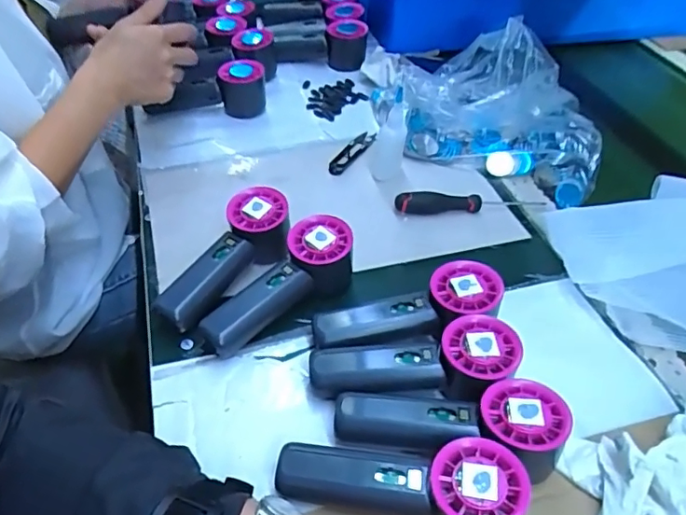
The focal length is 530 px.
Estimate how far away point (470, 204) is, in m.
0.557
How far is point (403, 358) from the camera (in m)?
0.378
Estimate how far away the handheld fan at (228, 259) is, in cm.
48.7
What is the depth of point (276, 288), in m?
0.434
